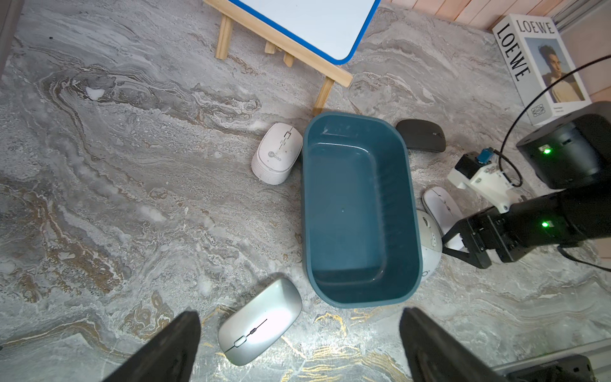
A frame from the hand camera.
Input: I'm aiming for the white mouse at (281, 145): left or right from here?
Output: Left.
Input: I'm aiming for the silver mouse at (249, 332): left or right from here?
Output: Left.
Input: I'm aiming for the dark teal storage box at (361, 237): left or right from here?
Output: Right.
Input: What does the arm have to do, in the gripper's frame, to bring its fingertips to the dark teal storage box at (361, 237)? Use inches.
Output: It's 3.7 in right, 4.8 in down and 8.2 in forward in the gripper's frame.
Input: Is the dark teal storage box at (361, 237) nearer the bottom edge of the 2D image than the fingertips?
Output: No.
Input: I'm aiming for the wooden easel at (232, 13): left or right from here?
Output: Left.
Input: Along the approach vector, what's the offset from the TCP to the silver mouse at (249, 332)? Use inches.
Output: Something like 3.8 in.
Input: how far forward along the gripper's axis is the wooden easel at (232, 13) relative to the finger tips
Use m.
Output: Approximately 0.284 m.
